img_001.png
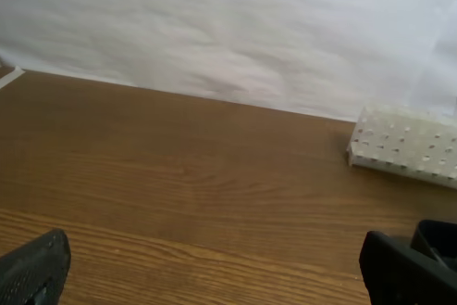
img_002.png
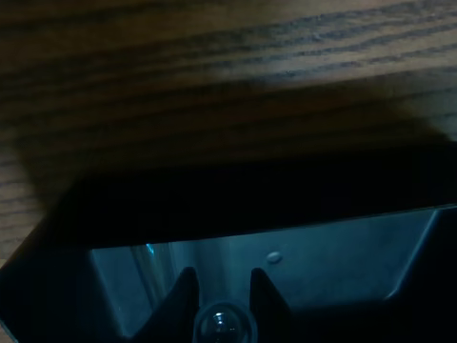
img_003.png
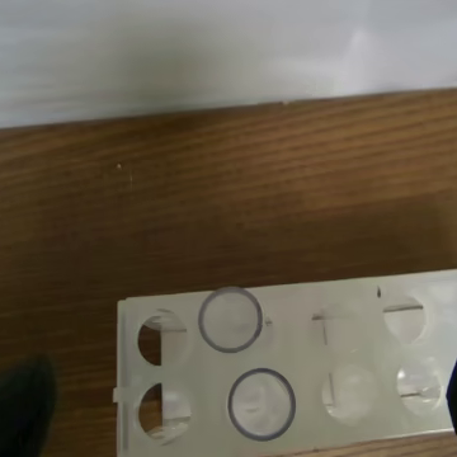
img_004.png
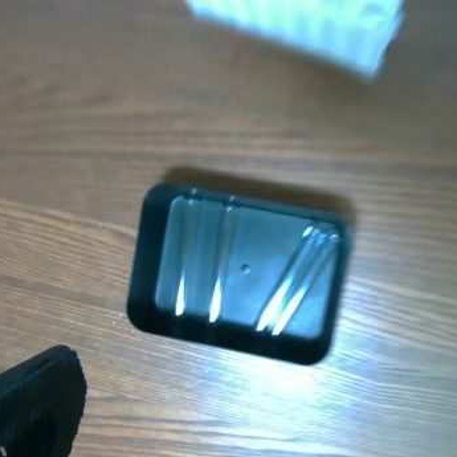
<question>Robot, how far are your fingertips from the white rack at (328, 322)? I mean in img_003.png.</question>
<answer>0.057 m</answer>
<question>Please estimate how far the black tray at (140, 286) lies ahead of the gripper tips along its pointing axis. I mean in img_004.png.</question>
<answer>0.224 m</answer>
